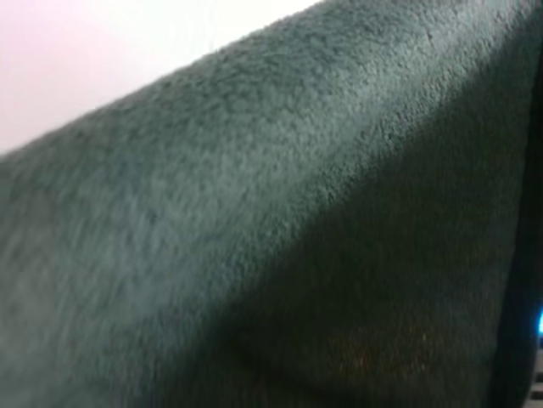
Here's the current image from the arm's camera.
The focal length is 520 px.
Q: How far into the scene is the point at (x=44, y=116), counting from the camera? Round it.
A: around 41cm
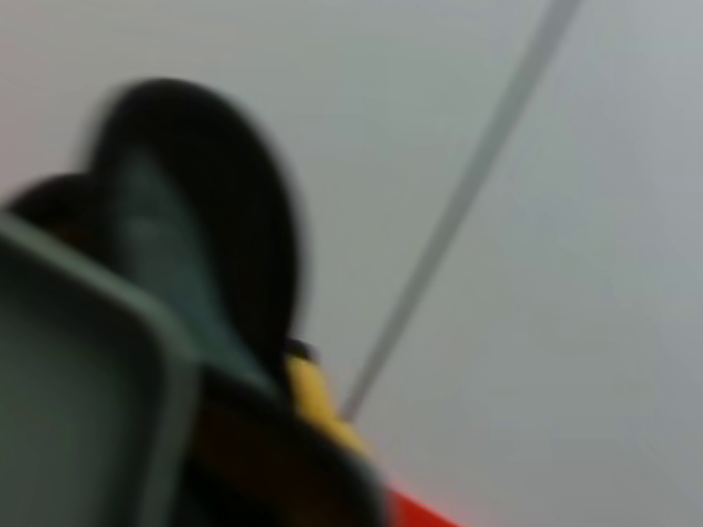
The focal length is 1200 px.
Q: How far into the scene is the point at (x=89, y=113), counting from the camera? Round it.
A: around 44cm
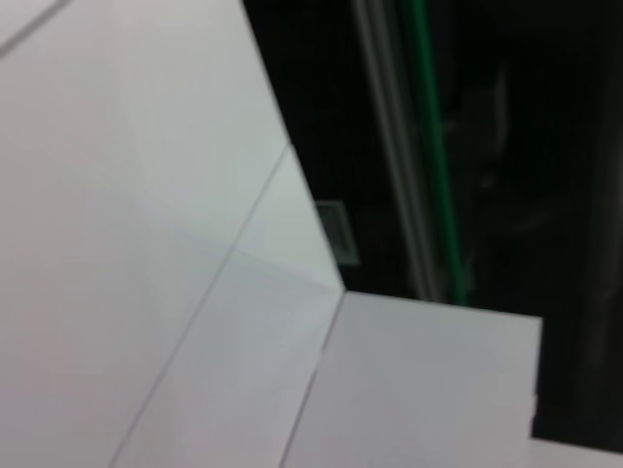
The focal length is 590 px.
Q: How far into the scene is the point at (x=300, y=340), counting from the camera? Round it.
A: around 112cm
